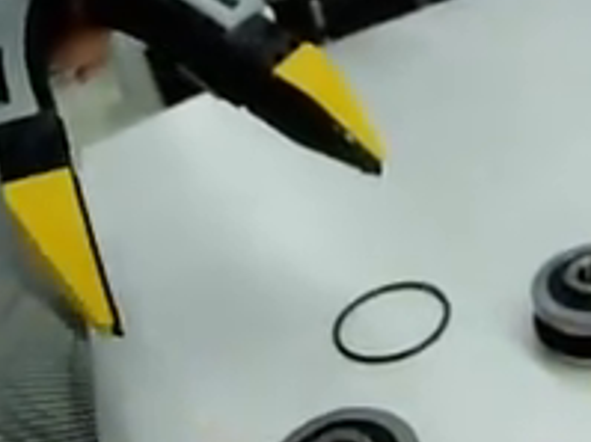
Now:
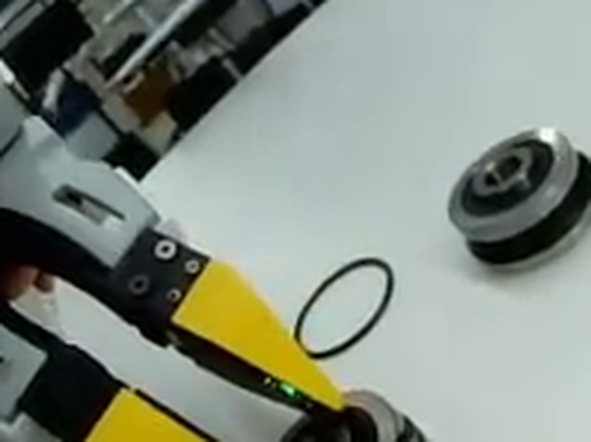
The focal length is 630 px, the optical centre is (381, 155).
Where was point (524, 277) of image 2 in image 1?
[576, 372]
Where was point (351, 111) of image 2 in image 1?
[448, 127]
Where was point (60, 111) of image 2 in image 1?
out of view
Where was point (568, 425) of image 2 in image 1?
out of view
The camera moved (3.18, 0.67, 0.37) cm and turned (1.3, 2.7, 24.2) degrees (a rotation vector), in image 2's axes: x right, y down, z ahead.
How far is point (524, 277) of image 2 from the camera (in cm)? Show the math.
Same point in image 1: (576, 372)
Lens distortion: too large to triangulate
Estimated depth: about 17.2 cm
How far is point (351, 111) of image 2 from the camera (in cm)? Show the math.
Same point in image 1: (448, 127)
Lens distortion: small
Corrected for the turn = (448, 127) rotated by (-1.3, -2.7, -24.2) degrees = (405, 122)
Disparity in x = 405 - 351 = 54 px
Pixels from centre = 405 - 381 = 24 px
Depth = (focal length * move right - pixels from centre * move ahead) / disparity = (630 * 3.18 - 24 * 0.37) / 54 = (2003.4 - 8.88) / 54 = 1994.52 / 54 = 36.9 cm
